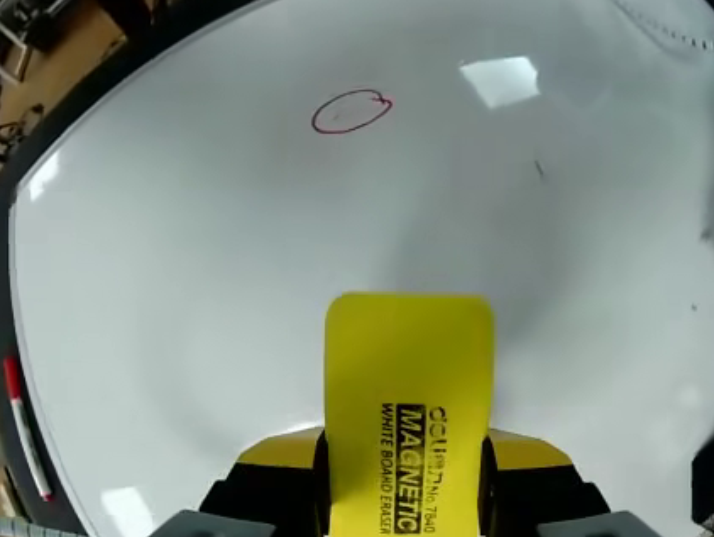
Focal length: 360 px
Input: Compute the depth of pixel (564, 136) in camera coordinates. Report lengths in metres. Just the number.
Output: 0.186
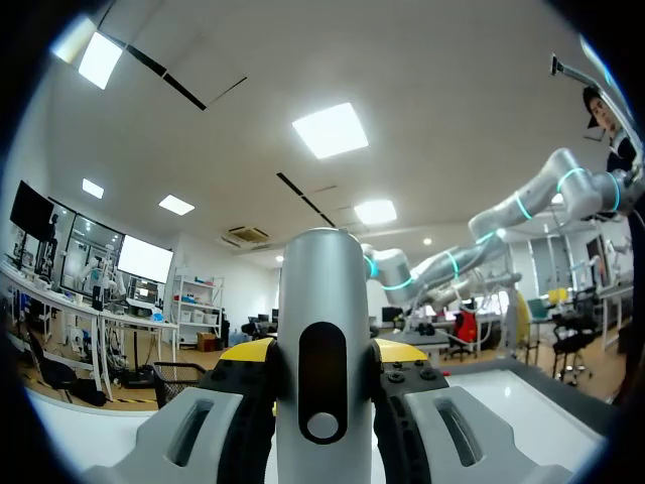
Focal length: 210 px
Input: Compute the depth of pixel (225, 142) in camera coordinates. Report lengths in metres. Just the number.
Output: 1.952
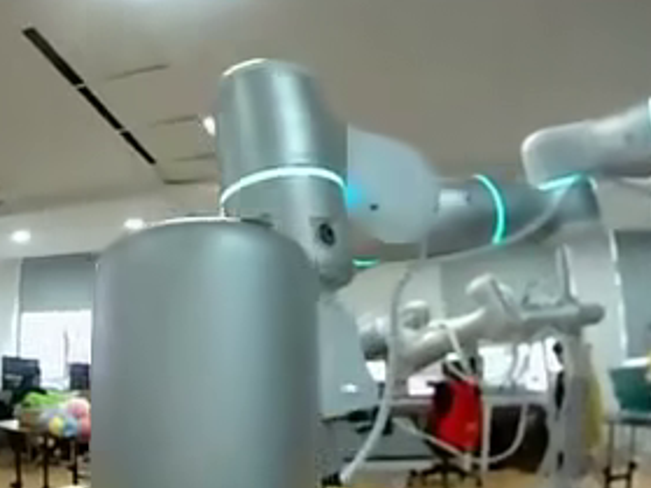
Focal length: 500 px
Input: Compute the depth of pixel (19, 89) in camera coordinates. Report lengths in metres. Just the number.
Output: 2.433
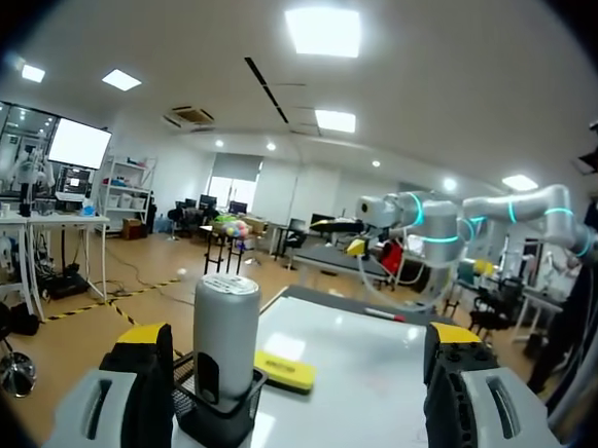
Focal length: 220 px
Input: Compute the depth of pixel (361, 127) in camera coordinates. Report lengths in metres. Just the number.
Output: 3.116
